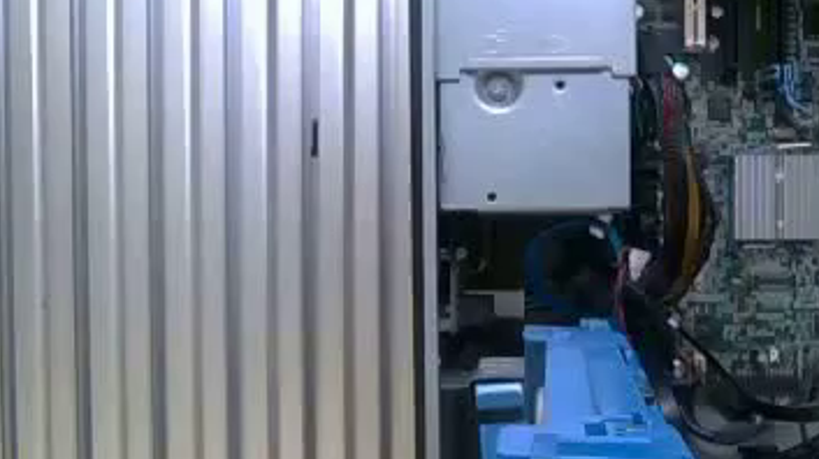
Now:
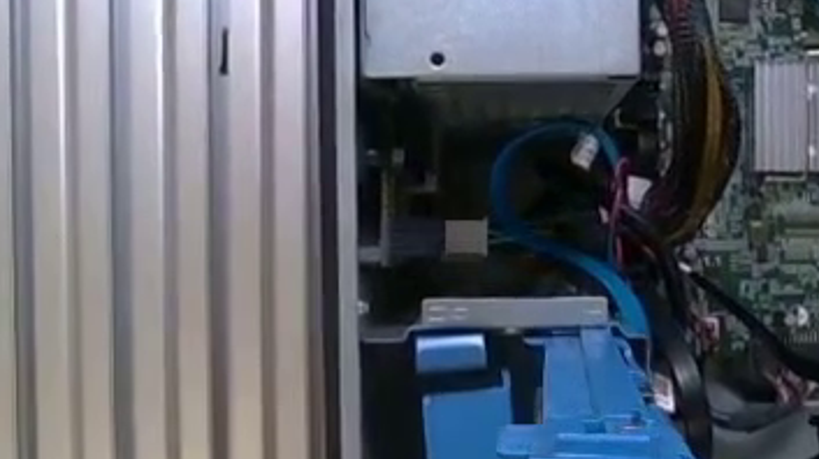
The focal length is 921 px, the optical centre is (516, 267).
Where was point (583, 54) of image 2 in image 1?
[590, 194]
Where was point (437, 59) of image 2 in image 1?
[491, 196]
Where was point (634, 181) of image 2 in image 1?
[636, 255]
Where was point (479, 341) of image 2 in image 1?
[518, 388]
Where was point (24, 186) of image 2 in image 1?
[160, 246]
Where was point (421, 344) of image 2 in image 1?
[479, 389]
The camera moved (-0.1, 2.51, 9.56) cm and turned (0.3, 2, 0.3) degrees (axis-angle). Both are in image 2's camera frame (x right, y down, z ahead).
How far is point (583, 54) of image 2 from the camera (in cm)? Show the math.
In image 1: (590, 194)
Lens distortion: small
Corrected for the turn = (590, 194) rotated by (-0.3, -2, -0.3) degrees = (557, 199)
Parallax in y = 199 - 54 = 145 px
Pixels from centre = 199 - 267 = -68 px
Depth = (focal length · move down - pixels from centre · move ahead) / parallax = (921 · 2.51 - (-68) · 9.56) / 145 = (2311.71 - (-650.08)) / 145 = 2961.79 / 145 = 20.4 cm
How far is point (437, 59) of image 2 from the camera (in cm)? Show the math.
In image 1: (491, 196)
Lens distortion: small
Corrected for the turn = (491, 196) rotated by (-0.3, -2, -0.3) degrees = (458, 201)
Parallax in y = 201 - 59 = 142 px
Pixels from centre = 201 - 267 = -66 px
Depth = (focal length · move down - pixels from centre · move ahead) / parallax = (921 · 2.51 - (-66) · 9.56) / 142 = (2311.71 - (-630.96)) / 142 = 2942.67 / 142 = 20.7 cm
